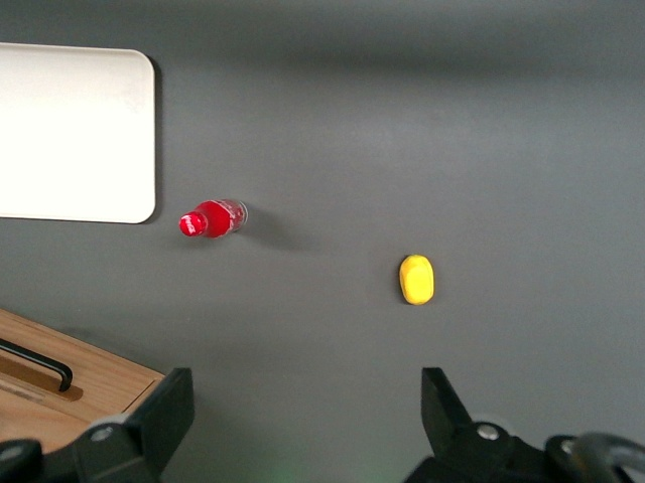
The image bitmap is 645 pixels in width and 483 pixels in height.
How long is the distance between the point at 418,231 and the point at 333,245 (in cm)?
14.1

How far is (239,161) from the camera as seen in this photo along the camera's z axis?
2.031 ft

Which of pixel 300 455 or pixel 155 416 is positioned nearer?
pixel 155 416

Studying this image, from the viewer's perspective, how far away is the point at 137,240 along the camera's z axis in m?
0.635

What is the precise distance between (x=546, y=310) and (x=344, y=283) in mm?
347

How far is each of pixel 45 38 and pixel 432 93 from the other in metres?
0.606

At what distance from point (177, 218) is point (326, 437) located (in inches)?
17.89

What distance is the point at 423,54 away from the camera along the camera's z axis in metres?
0.600

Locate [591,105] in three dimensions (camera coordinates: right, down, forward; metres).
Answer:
(0.419, -0.218, 0.610)

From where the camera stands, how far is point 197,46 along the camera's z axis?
1.958 feet

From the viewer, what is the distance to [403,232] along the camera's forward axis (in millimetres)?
634

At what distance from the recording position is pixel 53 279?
2.108 feet

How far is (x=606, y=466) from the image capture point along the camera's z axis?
0.083 meters

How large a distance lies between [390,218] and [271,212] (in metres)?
0.193

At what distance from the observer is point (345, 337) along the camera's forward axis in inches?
25.86

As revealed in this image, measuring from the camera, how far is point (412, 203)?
628 mm

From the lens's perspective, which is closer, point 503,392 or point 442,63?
point 442,63

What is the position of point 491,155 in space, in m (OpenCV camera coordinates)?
(0.263, -0.139, 0.619)

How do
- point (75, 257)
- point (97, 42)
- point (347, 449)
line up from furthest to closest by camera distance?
point (347, 449), point (75, 257), point (97, 42)

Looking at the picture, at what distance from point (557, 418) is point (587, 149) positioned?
0.464m

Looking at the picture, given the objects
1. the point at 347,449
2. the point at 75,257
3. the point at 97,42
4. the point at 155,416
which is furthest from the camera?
the point at 347,449

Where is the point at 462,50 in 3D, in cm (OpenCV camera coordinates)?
(20.9, -29.8, 59.9)

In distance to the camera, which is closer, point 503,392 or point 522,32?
point 522,32
